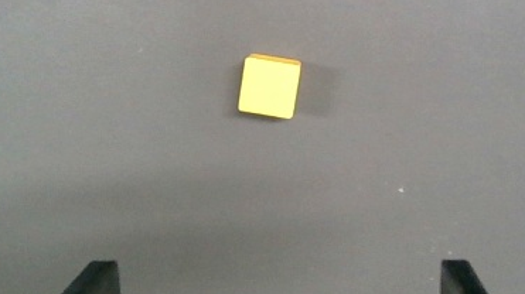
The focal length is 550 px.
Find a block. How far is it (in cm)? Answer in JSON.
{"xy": [270, 78], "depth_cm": 50.0}
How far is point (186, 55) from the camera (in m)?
0.544
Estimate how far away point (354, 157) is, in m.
0.558
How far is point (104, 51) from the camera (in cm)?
54.4
